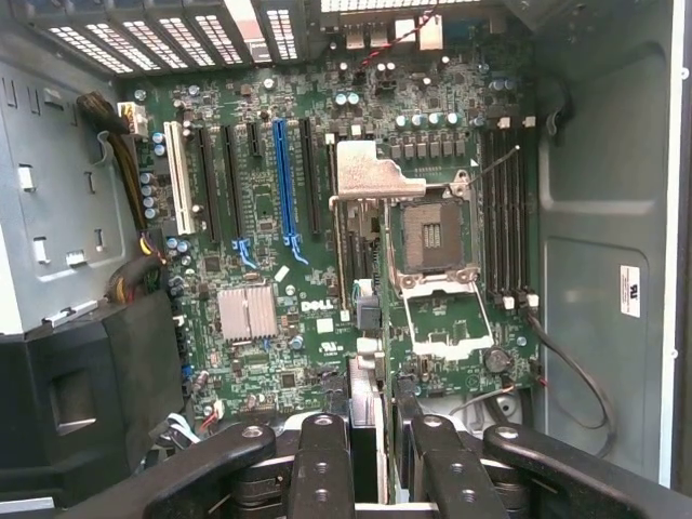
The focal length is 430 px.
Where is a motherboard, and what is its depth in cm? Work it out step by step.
Position in the image: (301, 275)
Opposite edges: (163, 247), (536, 202)
Apparent span = √((536 − 163)² + (247 − 202)²) = 376 px
Real span ≈ 30.8 cm
Depth = focal length × real span ÷ apparent span = 430 × 30.8 ÷ 376 = 35.2 cm
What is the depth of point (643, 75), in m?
0.23
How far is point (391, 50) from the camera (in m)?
0.32
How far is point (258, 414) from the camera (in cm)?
36.8
